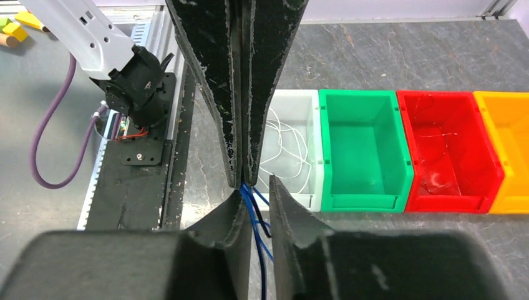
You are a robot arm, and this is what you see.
How far ahead of your fingertips is the green bin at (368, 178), counting only the way the gripper faces (metres)? Reply in plain English.
Along where the gripper points, the separation between its tips and the green bin is 0.16 meters.

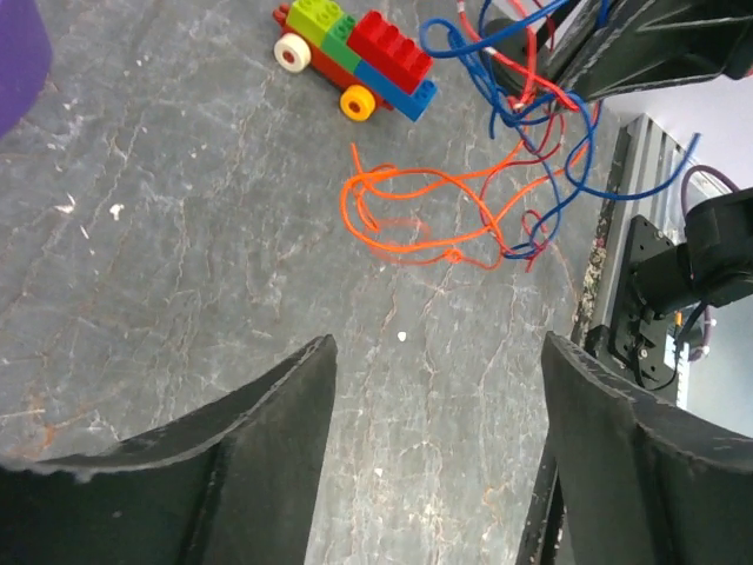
How far ahead of your fingertips is the small brick toy at (370, 59), counting only the way the gripper faces (metres)? Reply in plain English.
Along where the gripper points, the separation between its tips and the small brick toy at (370, 59) is 0.31 meters.

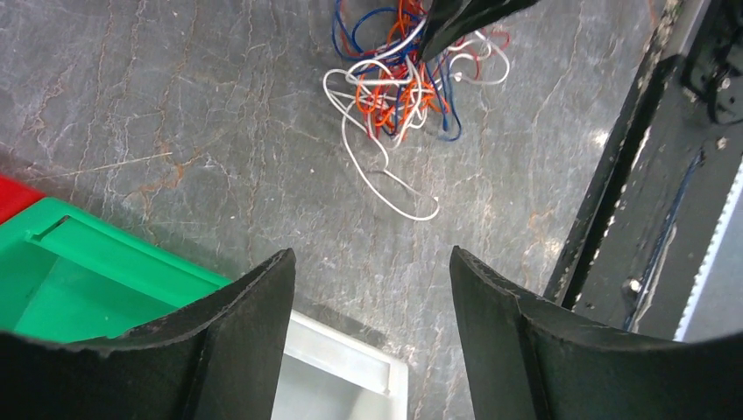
How far ahead of your fingertips is the green bin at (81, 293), counting only the way the gripper faces (metres)? Reply in plain English.
Along where the gripper points, the separation between its tips and the green bin is 0.03 meters.

